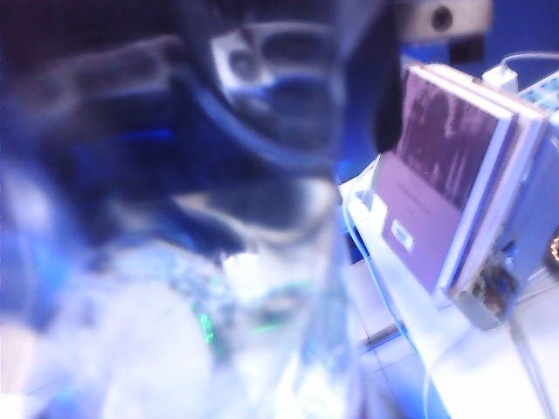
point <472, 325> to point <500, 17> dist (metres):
0.467
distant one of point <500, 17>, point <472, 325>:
point <500, 17>
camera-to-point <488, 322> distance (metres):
0.483
